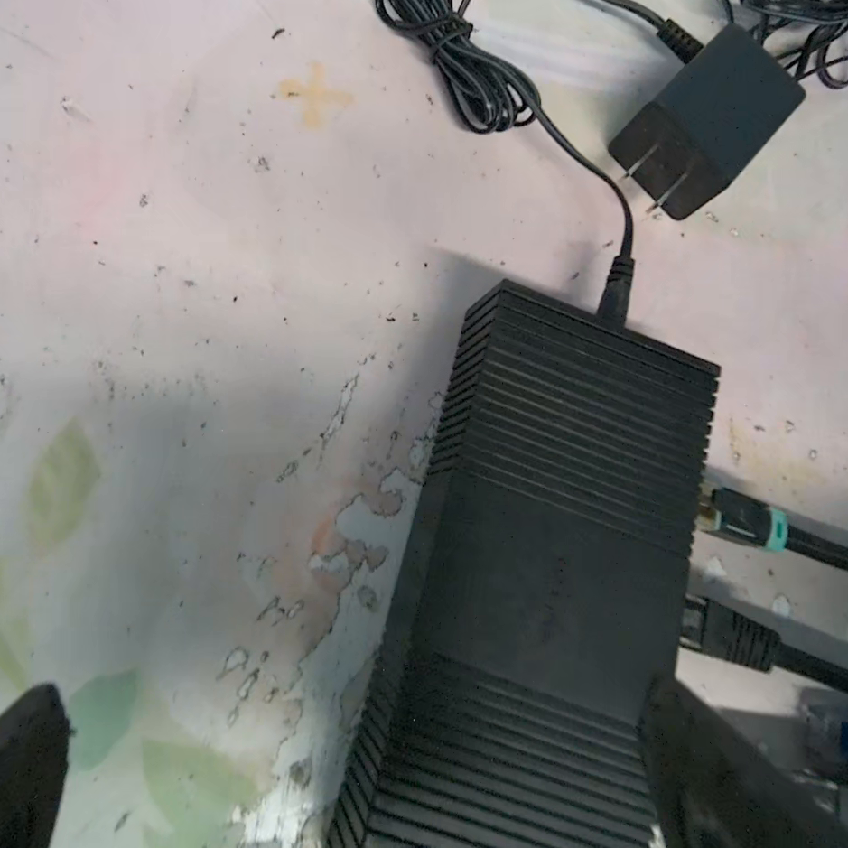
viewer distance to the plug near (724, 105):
19 centimeters
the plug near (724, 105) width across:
3 centimeters
